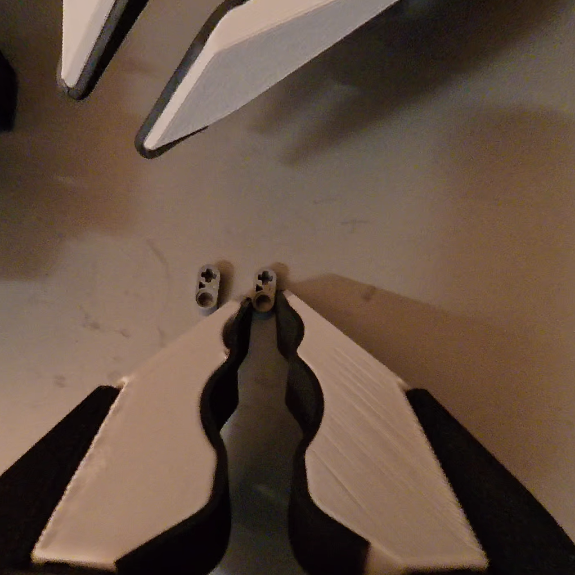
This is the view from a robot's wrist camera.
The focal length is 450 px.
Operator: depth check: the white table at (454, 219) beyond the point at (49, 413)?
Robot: yes
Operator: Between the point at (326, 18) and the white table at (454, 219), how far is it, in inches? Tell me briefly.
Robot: Best guess: 4.0 inches.
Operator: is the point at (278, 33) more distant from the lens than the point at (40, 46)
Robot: no
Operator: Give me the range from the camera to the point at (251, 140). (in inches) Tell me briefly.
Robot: Depth: 7.1 inches.
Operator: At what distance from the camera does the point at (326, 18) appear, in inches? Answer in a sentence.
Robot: That's 3.7 inches.
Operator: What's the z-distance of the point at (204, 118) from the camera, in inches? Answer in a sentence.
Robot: The depth is 3.9 inches.
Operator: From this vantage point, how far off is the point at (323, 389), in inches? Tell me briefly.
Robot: 3.7 inches from the camera.
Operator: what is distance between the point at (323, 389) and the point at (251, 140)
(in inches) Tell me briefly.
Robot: Roughly 4.6 inches.
